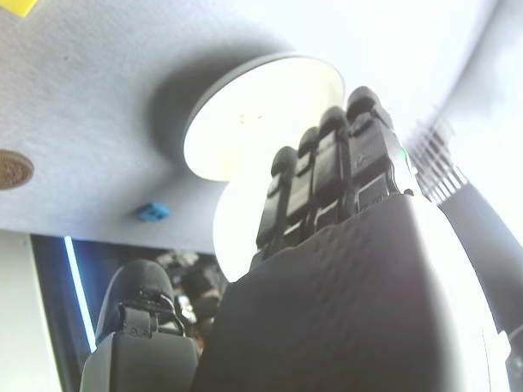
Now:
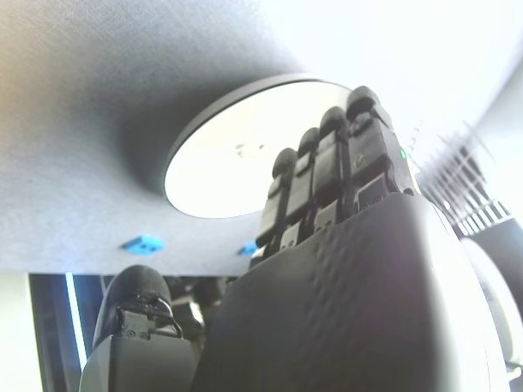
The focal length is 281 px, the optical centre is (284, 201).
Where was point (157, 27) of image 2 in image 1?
[188, 12]
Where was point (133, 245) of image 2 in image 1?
[143, 211]
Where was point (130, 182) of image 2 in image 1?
[150, 147]
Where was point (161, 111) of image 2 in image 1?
[183, 82]
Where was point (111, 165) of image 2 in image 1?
[137, 130]
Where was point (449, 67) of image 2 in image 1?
[414, 52]
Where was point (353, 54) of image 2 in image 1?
[334, 38]
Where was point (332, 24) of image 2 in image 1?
[318, 12]
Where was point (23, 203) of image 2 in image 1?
[63, 162]
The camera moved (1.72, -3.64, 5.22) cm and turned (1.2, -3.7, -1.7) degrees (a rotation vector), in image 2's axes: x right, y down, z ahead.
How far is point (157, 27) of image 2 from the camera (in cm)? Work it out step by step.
In image 1: (188, 12)
Lens distortion: small
Corrected for the turn = (188, 12) rotated by (-1.2, 3.7, 1.7) degrees = (214, 21)
Shift in x = 214 − 157 = 57 px
Pixels from centre = 214 − 284 = -70 px
Depth = (focal length × move right − pixels from centre × move ahead) ÷ shift = (281 × 1.72 − (-70) × 5.22) ÷ 57 = (483.32 − (-365.4)) ÷ 57 = 848.72 ÷ 57 = 14.9 cm
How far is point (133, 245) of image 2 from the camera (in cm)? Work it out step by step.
In image 1: (143, 211)
Lens distortion: small
Corrected for the turn = (143, 211) rotated by (-1.2, 3.7, 1.7) degrees = (165, 213)
Shift in x = 165 − 133 = 32 px
Pixels from centre = 165 − 284 = -119 px
Depth = (focal length × move right − pixels from centre × move ahead) ÷ shift = (281 × 1.72 − (-119) × 5.22) ÷ 32 = (483.32 − (-621.18)) ÷ 32 = 1104.5 ÷ 32 = 34.5 cm
